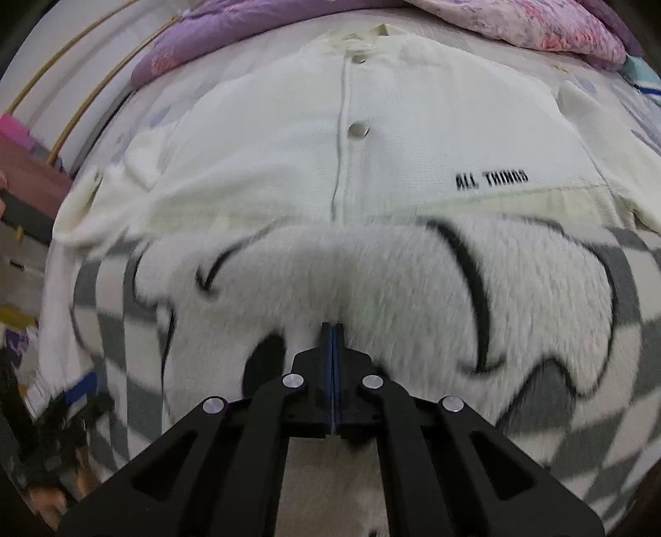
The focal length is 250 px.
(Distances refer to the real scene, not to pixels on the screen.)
The vector from point [443, 177] to point [156, 329] has a length of 0.211 metres.
From the look of it, point [443, 177] is 0.157 metres from the camera.
The distance from the camera to point [200, 174] is 0.221 metres.
Of the two, point [377, 193] and point [231, 186], the one nearest the camera is point [377, 193].
In this image, the depth of point [208, 158] is roughly 0.229 metres.
